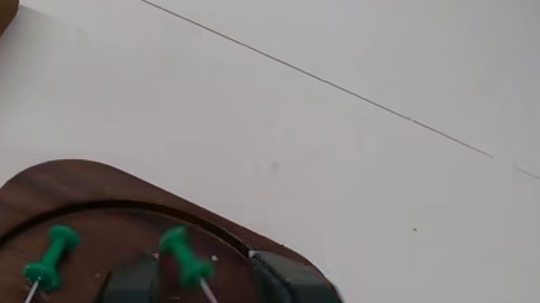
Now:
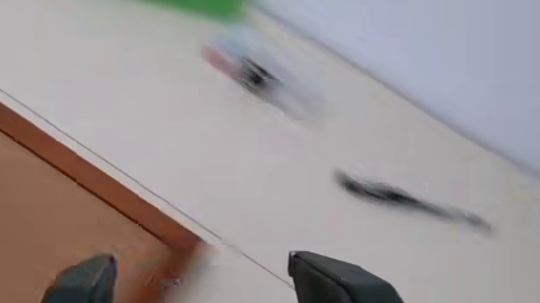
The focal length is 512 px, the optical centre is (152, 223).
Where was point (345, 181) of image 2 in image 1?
out of view
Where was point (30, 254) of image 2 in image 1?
out of view
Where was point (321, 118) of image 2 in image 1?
out of view
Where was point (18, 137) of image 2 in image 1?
out of view
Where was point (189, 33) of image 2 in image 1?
out of view
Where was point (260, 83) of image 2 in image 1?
out of view
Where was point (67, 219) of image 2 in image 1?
out of view
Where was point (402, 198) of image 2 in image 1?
out of view
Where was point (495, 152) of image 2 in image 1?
out of view
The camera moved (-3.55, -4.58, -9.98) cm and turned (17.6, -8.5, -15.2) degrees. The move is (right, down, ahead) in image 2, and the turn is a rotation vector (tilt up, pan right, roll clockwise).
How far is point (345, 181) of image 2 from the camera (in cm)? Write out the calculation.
In image 1: out of view, so can't triangulate
Estimated depth ≈ 39.6 cm
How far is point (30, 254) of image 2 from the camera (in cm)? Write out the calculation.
In image 1: out of view, so can't triangulate
Estimated depth ≈ 22.5 cm
